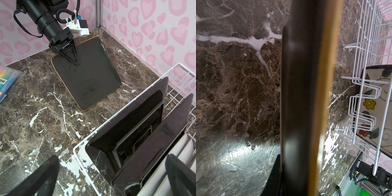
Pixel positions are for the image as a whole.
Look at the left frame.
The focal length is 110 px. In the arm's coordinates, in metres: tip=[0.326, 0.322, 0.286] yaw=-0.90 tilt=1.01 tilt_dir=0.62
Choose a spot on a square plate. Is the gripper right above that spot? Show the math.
Square plate: at (90, 76)
Going straight down, the gripper lands at: (102, 166)
Error right in the image ~ -0.060 m
Error up in the image ~ 0.278 m
Image right, in the arm's axes = (cos(yaw), sin(yaw)) = (cos(-0.90), sin(-0.90)) = (0.622, -0.783)
Image up, in the arm's axes = (-sin(yaw), cos(yaw)) = (0.783, 0.622)
Move = error right * image right + error up * image up = -0.060 * (0.622, -0.783) + 0.278 * (0.783, 0.622) = (0.180, 0.220) m
Goal = tip + move = (0.326, 0.322) + (0.180, 0.220) = (0.506, 0.542) m
Distance to move = sqrt(0.180**2 + 0.220**2) = 0.284 m
Lined up (within 0.02 m)? 0.284 >= 0.02, so no
